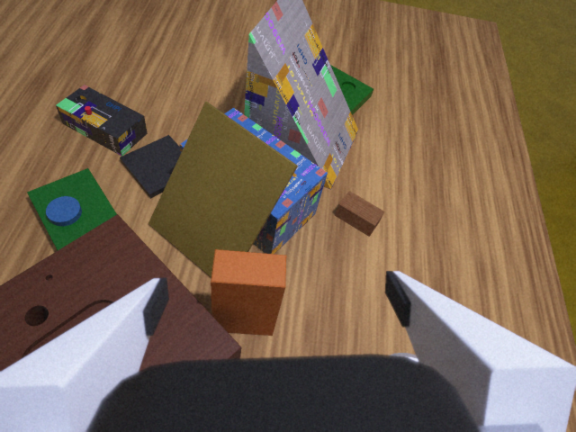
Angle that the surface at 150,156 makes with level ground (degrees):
0
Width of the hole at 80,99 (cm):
1.2
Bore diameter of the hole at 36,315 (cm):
1.7
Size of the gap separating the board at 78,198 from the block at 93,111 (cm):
4.1
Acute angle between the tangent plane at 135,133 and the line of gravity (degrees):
0
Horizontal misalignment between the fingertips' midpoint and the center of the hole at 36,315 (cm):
17.8
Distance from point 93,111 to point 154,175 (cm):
10.5
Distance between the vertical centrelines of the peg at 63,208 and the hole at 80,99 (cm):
14.9
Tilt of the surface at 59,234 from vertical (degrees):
90
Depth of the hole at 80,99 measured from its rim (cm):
0.5
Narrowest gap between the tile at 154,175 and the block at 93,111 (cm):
0.7
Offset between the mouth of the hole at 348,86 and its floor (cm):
0.4
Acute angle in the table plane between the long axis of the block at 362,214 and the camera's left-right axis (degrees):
34
